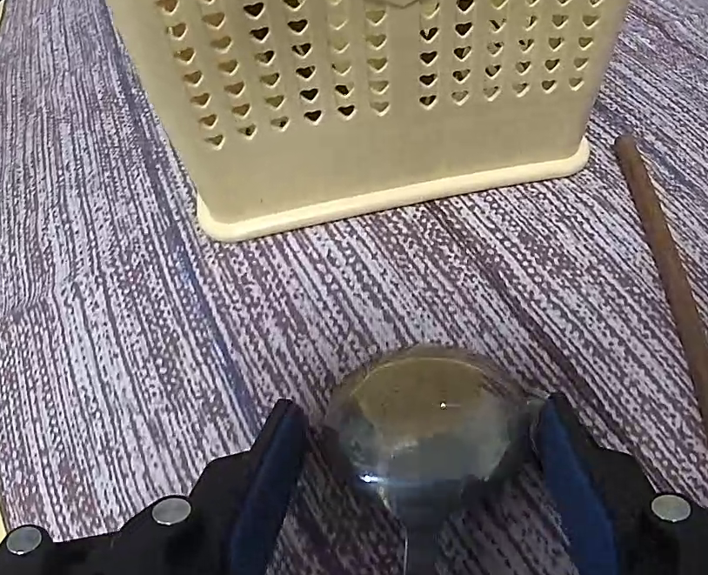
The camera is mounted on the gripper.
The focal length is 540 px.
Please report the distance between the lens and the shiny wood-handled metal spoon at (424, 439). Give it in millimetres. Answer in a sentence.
The camera sees the shiny wood-handled metal spoon at (424, 439) at a depth of 107 mm.
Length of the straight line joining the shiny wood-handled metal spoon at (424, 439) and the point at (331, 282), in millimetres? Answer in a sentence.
The shiny wood-handled metal spoon at (424, 439) and the point at (331, 282) are 60 mm apart.
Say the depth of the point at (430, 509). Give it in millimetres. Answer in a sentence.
The z-distance from the camera to the point at (430, 509) is 105 mm.
